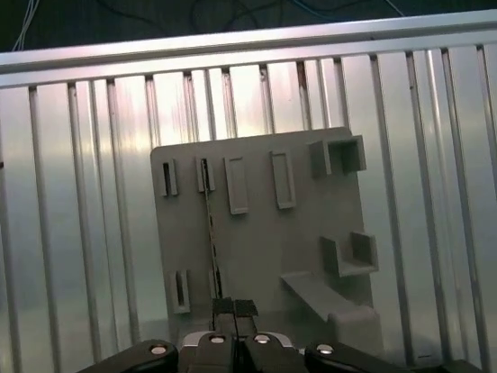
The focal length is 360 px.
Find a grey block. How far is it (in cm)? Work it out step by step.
Position in the image: (236, 186)
Opposite edges: (233, 159), (239, 213)
Apparent size = sqrt((239 - 233)**2 + (213 - 159)**2) = 54 px
Real size ~ 5.3 cm
Distance from the camera = focal length * real size / apparent size = 360 * 5.3 / 54 = 35.3 cm
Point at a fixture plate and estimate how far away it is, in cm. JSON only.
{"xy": [281, 251], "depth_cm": 35.7}
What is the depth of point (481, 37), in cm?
38.0
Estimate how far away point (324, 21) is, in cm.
124.5
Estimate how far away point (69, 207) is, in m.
0.360
